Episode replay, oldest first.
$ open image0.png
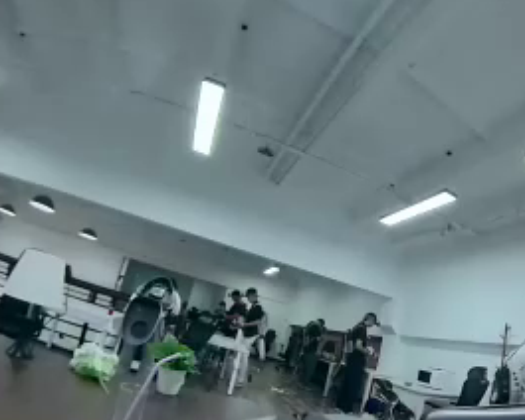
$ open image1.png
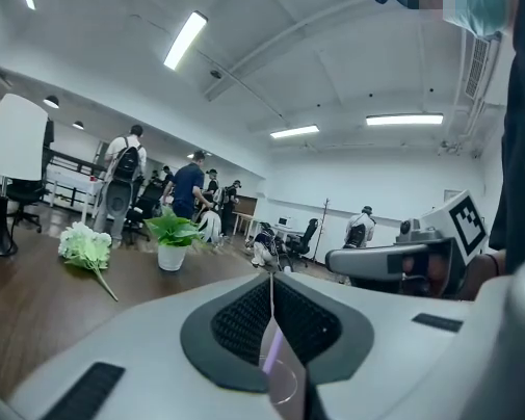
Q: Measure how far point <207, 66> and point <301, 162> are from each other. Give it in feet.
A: 11.2
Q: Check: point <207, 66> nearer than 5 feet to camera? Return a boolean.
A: false
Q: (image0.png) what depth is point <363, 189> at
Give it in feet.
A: 14.4
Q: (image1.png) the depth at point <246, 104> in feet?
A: 10.8
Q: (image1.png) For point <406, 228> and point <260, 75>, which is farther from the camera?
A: point <260, 75>
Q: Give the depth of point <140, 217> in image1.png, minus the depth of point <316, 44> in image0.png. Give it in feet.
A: -1.7
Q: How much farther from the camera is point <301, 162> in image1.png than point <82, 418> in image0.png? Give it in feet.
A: 12.7
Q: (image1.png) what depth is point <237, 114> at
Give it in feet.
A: 12.4
